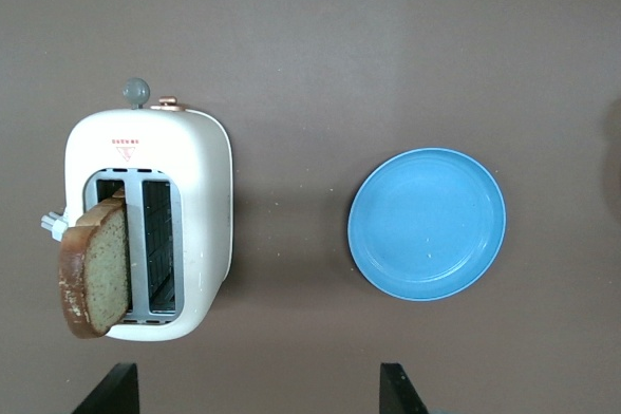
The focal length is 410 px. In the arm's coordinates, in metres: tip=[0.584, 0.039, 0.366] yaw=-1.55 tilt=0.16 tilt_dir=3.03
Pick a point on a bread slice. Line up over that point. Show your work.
Bread slice: at (94, 246)
Where the gripper would land: (284, 192)
Gap right in the picture ≈ -0.144 m
Gap up in the picture ≈ 0.001 m
Picture right, in the arm's axes = (cos(yaw), sin(yaw)) = (cos(-1.55), sin(-1.55)) = (0.021, -1.000)
Picture up, in the arm's axes = (-sin(yaw), cos(yaw)) = (1.000, 0.021)
Move = gap right × picture right + gap up × picture up = -0.144 × (0.021, -1.000) + 0.001 × (1.000, 0.021) = (-0.002, 0.144) m
Target = tip + move = (0.584, 0.039) + (-0.002, 0.144) = (0.582, 0.183) m
Length of the move = √((-0.002)² + 0.144²) = 0.144 m
Lined up to begin with (within 0.02 m)? 0.144 ≥ 0.02, so no
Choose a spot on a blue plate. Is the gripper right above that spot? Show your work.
Blue plate: at (427, 218)
Where the gripper would land: (284, 192)
Gap right in the picture ≈ 0.183 m
Gap up in the picture ≈ -0.035 m
Picture right, in the arm's axes = (cos(yaw), sin(yaw)) = (cos(-1.55), sin(-1.55)) = (0.021, -1.000)
Picture up, in the arm's axes = (-sin(yaw), cos(yaw)) = (1.000, 0.021)
Move = gap right × picture right + gap up × picture up = 0.183 × (0.021, -1.000) + (-0.035) × (1.000, 0.021) = (-0.031, -0.184) m
Target = tip + move = (0.584, 0.039) + (-0.031, -0.184) = (0.553, -0.145) m
Length of the move = √((-0.031)² + (-0.184)²) = 0.187 m
Lined up (within 0.02 m)? 0.187 ≥ 0.02, so no
